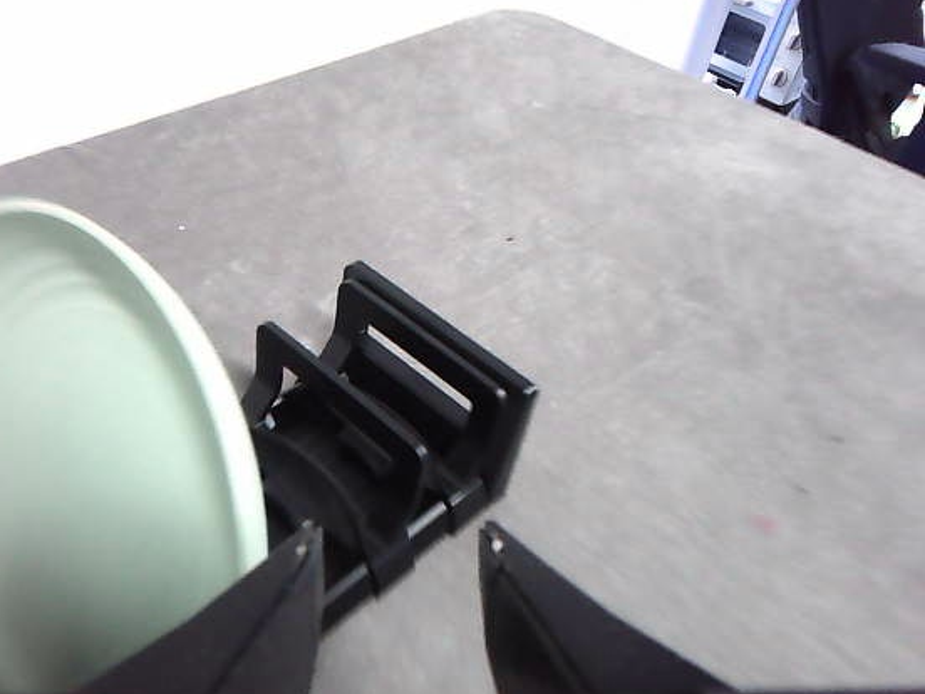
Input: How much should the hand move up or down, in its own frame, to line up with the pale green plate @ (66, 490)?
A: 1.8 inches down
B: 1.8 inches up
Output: A
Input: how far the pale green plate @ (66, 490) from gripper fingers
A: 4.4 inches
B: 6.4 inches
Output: B
